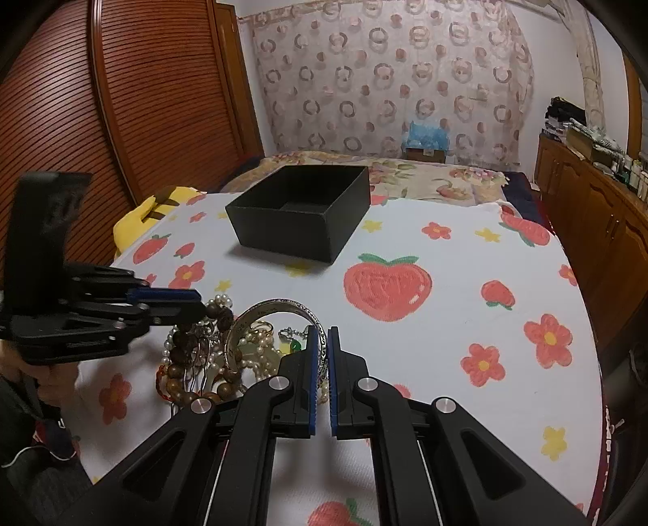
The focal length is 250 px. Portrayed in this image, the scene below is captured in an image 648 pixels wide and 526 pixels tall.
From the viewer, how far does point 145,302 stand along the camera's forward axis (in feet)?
0.442

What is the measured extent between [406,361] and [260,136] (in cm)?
246.6

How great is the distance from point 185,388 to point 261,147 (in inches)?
96.09

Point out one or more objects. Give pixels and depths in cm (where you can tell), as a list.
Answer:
- brown wooden bead bracelet (215, 312)
- yellow cushion (162, 206): 66.1 cm
- open black box (292, 231): 23.8 cm
- silver bangle (284, 303)

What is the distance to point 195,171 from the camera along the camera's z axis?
3.290 ft

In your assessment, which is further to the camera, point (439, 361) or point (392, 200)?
point (392, 200)

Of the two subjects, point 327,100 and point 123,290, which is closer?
point 123,290

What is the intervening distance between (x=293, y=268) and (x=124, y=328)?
0.172 m

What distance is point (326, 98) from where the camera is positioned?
1.705 metres

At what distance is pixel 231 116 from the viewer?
43.70 inches

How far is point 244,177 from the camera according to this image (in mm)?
1148

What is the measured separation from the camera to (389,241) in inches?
10.21

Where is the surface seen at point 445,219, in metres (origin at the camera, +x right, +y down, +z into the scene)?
(0.150, -0.066, 0.276)

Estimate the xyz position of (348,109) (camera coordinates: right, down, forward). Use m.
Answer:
(0.206, -1.341, 1.723)

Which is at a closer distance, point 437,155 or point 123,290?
point 123,290

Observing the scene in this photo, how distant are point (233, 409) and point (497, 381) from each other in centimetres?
16.5

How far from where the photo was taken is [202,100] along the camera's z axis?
0.902 meters

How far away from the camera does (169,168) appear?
863 mm
